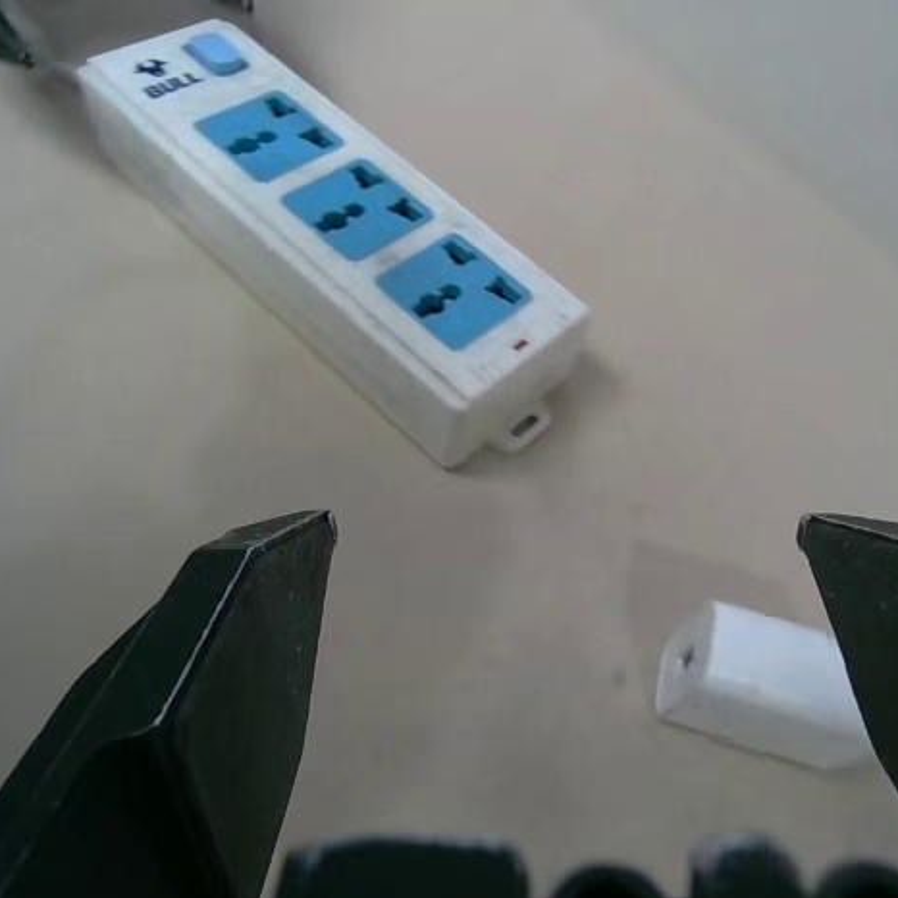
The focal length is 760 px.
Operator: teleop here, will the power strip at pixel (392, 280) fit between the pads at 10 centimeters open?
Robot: yes
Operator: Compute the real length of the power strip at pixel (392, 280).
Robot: 18.1 centimeters
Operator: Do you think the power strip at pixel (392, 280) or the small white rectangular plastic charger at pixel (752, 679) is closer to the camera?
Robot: the small white rectangular plastic charger
